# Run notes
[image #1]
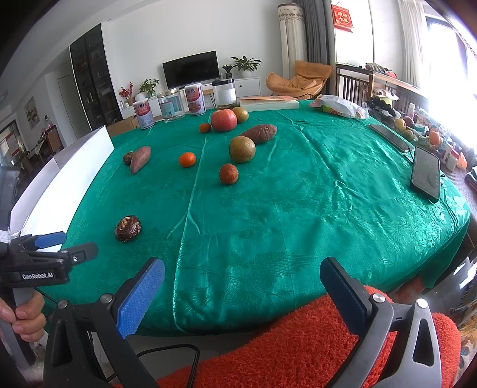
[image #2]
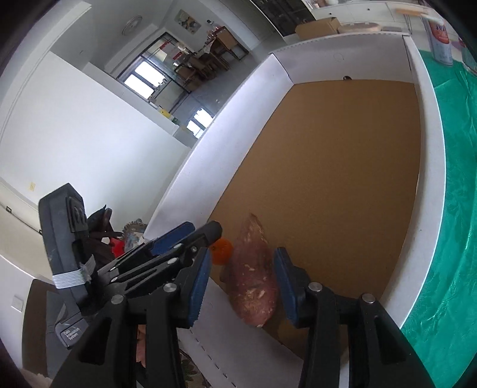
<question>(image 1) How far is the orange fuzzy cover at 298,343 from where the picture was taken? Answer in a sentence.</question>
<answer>Along the camera's viewing axis, the orange fuzzy cover at 298,343 is 98 mm out.</answer>
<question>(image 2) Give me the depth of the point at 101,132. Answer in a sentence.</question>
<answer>Seen from the camera, the point at 101,132 lies at a depth of 1386 mm.</answer>
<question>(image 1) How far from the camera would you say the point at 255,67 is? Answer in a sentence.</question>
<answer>Relative to the camera, the point at 255,67 sits at a depth of 2270 mm.</answer>
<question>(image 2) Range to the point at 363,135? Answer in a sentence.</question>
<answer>The camera's distance to the point at 363,135 comes out to 180 mm.</answer>
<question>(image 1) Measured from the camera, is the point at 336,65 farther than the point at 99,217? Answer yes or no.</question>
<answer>Yes</answer>
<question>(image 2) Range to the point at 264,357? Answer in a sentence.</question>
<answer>The camera sees the point at 264,357 at a depth of 142 mm.</answer>
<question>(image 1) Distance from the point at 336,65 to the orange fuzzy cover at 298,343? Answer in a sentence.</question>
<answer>A string stretched from the orange fuzzy cover at 298,343 to the point at 336,65 would measure 2698 mm.</answer>
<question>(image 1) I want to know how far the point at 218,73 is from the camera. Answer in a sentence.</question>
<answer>Measured from the camera, the point at 218,73 is 2339 mm away.</answer>
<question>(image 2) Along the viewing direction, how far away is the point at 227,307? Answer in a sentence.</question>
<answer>The distance from the camera to the point at 227,307 is 202 mm.</answer>
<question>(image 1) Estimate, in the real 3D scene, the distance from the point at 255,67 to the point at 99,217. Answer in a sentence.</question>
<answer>The estimated distance from the point at 99,217 to the point at 255,67 is 2996 mm.</answer>
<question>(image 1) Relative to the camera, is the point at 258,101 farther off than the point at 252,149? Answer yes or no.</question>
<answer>Yes</answer>
